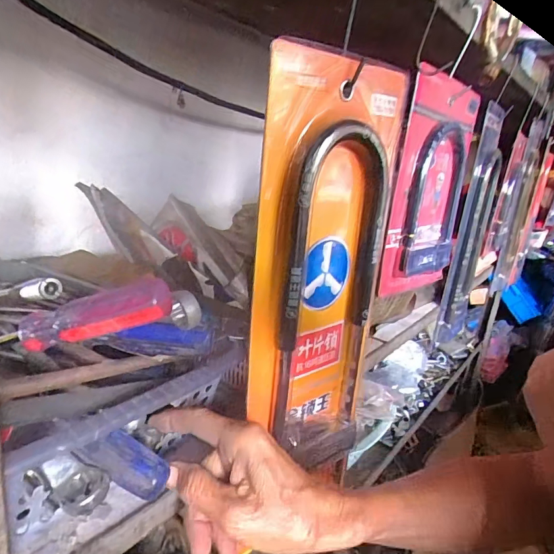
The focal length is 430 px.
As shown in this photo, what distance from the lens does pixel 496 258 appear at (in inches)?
42.91

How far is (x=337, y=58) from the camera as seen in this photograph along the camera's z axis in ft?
0.973

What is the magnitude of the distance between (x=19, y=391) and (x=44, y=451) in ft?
0.120

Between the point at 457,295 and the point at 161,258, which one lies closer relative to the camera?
the point at 161,258

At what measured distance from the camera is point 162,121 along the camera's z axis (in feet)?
2.199

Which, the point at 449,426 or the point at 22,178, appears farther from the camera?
the point at 449,426

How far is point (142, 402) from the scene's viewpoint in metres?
0.262

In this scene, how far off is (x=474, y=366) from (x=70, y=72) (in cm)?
133.1

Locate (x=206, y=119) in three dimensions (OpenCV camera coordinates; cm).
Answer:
(-11.8, -26.5, 73.0)

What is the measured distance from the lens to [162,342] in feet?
0.970

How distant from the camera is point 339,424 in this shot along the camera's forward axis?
413mm

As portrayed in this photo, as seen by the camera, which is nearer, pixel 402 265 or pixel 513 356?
pixel 402 265

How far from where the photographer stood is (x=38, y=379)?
0.241m

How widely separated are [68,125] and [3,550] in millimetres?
506

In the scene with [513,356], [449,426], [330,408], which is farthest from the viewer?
[513,356]

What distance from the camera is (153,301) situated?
26.4 cm

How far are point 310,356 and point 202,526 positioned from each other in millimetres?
151

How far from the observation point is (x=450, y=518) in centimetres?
31.4

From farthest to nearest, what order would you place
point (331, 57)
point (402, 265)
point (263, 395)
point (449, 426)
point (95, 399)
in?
1. point (449, 426)
2. point (402, 265)
3. point (263, 395)
4. point (331, 57)
5. point (95, 399)

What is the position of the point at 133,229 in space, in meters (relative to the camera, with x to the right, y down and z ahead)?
(-0.147, -0.048, 0.444)

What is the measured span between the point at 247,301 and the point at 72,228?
0.349 meters

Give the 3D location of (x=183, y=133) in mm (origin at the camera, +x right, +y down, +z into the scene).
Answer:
(-151, -232, 702)

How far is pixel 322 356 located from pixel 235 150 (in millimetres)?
518
